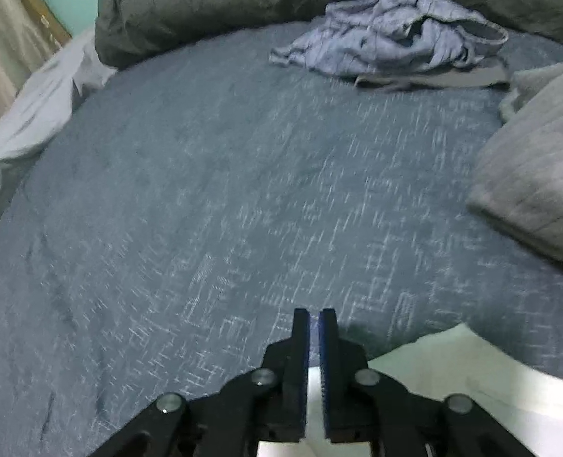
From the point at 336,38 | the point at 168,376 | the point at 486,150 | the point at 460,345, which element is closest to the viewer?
the point at 460,345

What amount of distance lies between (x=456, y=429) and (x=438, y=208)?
16.1 cm

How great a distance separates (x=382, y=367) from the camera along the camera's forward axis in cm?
13.1

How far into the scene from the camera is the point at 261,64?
1.229ft

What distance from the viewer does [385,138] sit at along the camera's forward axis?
23.1 centimetres

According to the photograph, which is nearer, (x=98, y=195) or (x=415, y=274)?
(x=415, y=274)

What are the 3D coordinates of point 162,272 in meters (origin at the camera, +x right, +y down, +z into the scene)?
(-0.098, 0.035, 0.232)

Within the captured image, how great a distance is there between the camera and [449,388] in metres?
0.12

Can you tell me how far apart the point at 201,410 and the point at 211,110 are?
34.6cm

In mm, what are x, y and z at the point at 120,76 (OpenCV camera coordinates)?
(-427, -393, 625)

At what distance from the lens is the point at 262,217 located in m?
0.23

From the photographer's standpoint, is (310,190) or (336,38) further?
(336,38)

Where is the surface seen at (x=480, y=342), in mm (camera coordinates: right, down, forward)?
(104, 60, 124)

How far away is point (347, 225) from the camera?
198mm

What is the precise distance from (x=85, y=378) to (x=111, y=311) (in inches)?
2.76

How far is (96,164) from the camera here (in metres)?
0.39

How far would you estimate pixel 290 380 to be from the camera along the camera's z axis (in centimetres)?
7.9

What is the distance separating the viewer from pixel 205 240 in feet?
0.77

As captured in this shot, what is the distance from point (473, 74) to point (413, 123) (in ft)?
0.37

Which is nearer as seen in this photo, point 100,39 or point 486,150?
point 486,150

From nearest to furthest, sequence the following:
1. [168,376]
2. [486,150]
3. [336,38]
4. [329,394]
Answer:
[329,394] → [486,150] → [168,376] → [336,38]

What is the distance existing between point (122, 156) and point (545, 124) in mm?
450

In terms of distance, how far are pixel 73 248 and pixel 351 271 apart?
1.062 ft
